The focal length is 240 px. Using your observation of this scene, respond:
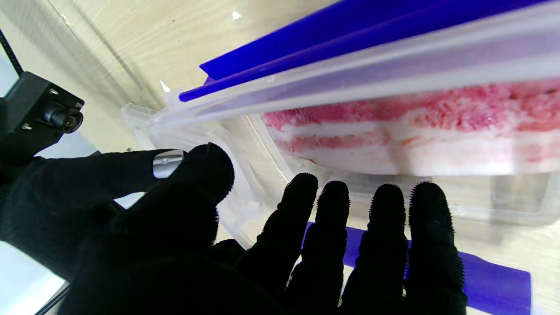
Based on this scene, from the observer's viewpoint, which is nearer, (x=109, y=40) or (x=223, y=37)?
(x=223, y=37)

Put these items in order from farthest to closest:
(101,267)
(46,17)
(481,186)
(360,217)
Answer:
(46,17) → (360,217) → (481,186) → (101,267)

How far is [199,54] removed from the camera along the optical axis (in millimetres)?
168

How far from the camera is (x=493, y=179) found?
0.121 m

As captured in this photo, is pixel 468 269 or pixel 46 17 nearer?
pixel 468 269

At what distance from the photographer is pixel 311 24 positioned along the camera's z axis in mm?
112

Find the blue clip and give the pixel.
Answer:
(306, 47)

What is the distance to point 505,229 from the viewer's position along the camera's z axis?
0.439 ft

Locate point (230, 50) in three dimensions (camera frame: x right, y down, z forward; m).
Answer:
(-0.035, -0.068, 0.151)

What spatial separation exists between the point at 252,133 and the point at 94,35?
0.185 m

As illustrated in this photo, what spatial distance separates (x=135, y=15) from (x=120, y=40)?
0.147 ft

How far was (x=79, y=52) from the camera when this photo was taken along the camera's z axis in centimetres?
26.7

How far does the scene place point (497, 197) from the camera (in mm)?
125

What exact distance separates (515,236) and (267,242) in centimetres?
14.1

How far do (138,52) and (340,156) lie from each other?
19.3cm

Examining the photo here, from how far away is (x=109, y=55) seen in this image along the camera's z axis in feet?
0.768

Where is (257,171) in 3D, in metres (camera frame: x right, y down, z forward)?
(-0.028, 0.013, 0.234)

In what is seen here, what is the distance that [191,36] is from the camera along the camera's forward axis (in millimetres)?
161
